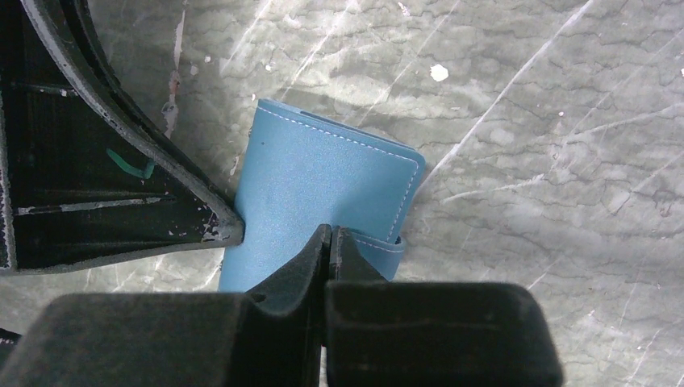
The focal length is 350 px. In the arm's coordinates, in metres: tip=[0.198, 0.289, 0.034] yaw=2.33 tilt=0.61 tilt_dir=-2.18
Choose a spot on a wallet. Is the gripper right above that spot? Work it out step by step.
Wallet: pixel (328, 175)
Going straight down, the gripper lands at: (338, 227)
Error right in the image ≈ -0.004 m
Error up in the image ≈ 0.025 m
Image right, in the arm's axes = (cos(yaw), sin(yaw)) = (cos(2.33), sin(2.33)) = (-0.688, 0.725)
Image up, in the arm's axes = (-sin(yaw), cos(yaw)) = (-0.725, -0.688)
Move = error right × image right + error up × image up = -0.004 × (-0.688, 0.725) + 0.025 × (-0.725, -0.688) = (-0.015, -0.020) m
Goal = tip + move = (0.198, 0.289) + (-0.015, -0.020) = (0.183, 0.269) m
Distance to move = √((-0.015)² + (-0.020)²) = 0.025 m
Lined up (within 0.02 m)? 0.025 ≥ 0.02, so no
